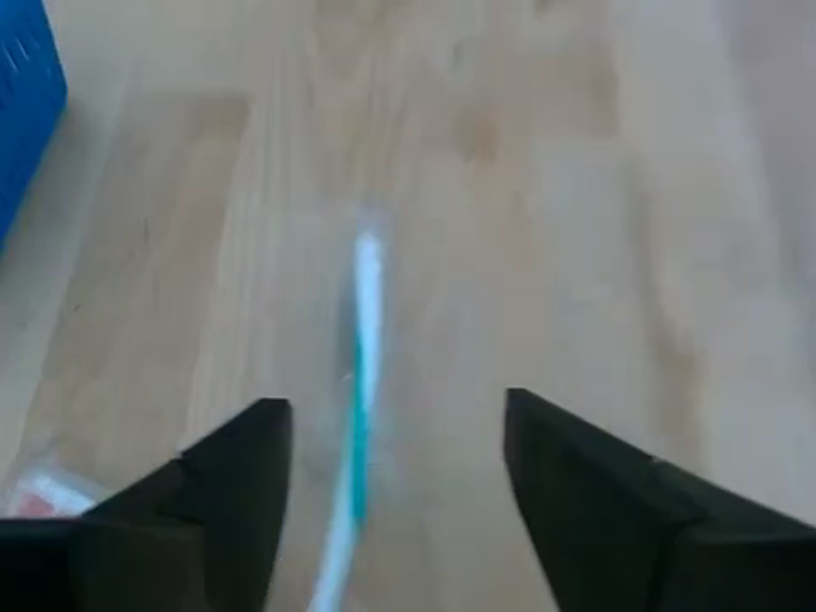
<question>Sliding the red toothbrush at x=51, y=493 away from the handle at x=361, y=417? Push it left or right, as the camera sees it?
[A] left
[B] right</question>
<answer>A</answer>
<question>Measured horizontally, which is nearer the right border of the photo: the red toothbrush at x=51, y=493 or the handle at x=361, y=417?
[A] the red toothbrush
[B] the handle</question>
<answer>B</answer>
